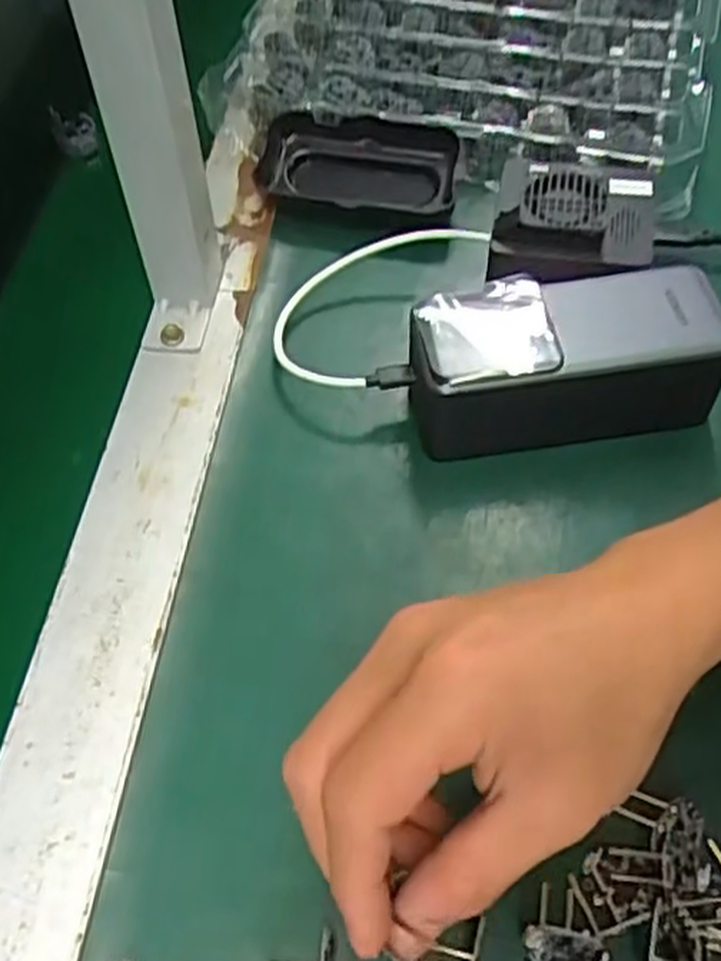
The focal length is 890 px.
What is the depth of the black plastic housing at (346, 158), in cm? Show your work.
Endpoints: (263, 150), (454, 176)
Real span ≈ 10.7 cm
Span in pixels = √((454 - 263)² + (176 - 150)²) = 193 px
Distance = focal length × real span / span in pixels = 890 × 10.7 / 193 = 49.3 cm
